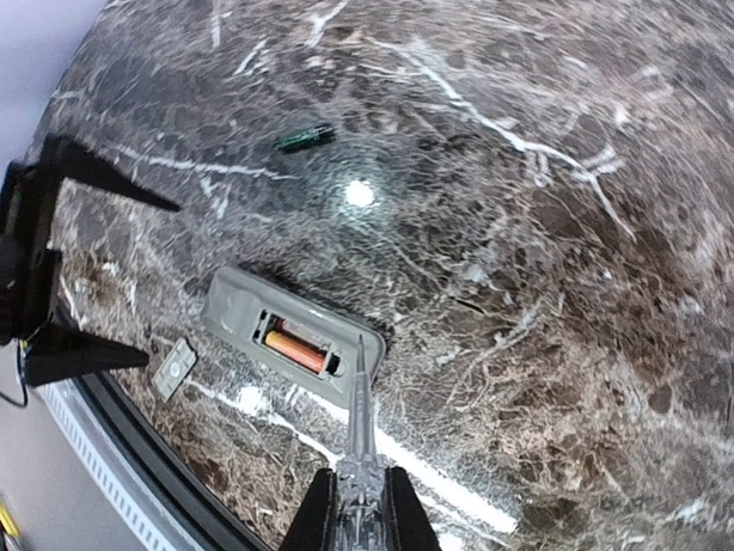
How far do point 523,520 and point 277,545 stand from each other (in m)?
0.17

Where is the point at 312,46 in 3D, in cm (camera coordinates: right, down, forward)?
(-4.3, -18.4, 29.2)

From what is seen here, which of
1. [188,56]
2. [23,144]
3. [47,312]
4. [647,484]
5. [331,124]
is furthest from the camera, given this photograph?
[23,144]

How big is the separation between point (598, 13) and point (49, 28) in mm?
718

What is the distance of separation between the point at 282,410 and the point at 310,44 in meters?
0.28

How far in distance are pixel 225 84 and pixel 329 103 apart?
4.51 inches

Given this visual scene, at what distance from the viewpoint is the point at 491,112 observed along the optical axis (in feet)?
0.78

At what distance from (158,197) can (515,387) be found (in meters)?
0.23

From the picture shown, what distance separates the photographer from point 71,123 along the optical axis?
1.398 ft

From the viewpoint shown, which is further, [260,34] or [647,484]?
[260,34]

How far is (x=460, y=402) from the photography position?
22.4cm

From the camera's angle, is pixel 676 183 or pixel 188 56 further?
pixel 188 56

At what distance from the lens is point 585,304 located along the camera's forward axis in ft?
0.68

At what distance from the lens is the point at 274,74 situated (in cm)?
30.1

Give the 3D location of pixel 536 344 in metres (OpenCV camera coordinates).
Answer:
(0.094, 0.038, 0.213)

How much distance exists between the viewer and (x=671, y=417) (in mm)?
179

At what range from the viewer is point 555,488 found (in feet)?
0.65

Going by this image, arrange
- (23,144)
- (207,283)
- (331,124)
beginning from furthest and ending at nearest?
1. (23,144)
2. (207,283)
3. (331,124)

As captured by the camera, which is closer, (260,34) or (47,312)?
(47,312)

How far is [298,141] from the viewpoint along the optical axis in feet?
0.92

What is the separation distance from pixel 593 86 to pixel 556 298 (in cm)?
13.8

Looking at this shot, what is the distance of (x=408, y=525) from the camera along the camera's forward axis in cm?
6.7

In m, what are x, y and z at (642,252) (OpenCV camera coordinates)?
(0.156, -0.013, 0.197)
